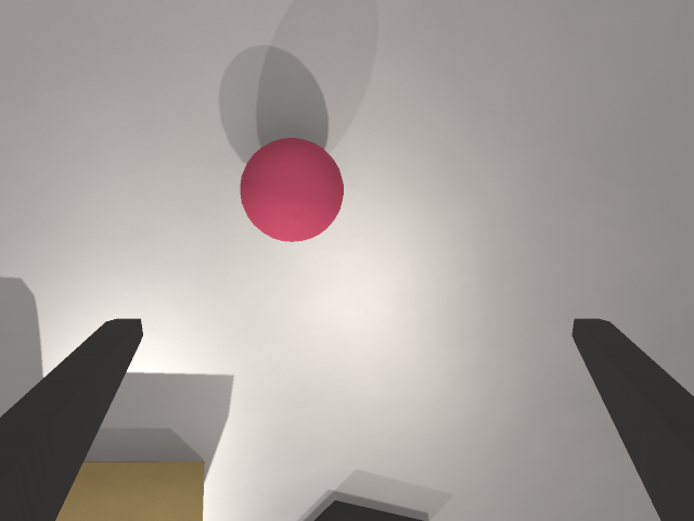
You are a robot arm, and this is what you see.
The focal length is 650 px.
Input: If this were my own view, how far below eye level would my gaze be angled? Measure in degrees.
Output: 50
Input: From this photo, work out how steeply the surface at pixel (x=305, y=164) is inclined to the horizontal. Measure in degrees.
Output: 62
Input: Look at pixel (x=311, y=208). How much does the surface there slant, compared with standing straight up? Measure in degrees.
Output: 69
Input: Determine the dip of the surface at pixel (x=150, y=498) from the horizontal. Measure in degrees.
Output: 90
